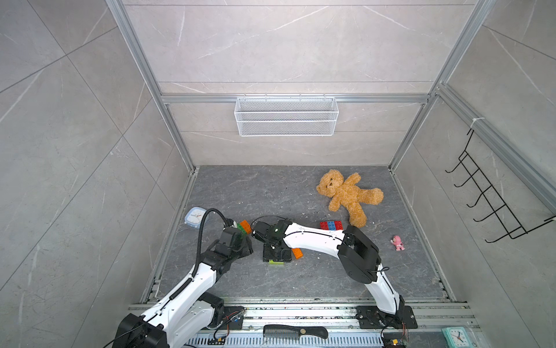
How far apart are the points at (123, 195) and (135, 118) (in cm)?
29.3
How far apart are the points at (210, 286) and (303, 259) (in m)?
0.428
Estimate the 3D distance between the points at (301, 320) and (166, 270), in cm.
57.3
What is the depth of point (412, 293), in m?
0.809
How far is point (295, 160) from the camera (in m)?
1.228
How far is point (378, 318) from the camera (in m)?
0.743
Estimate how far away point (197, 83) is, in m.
0.900
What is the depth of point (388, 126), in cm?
106.6
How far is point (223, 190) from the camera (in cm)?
112.6
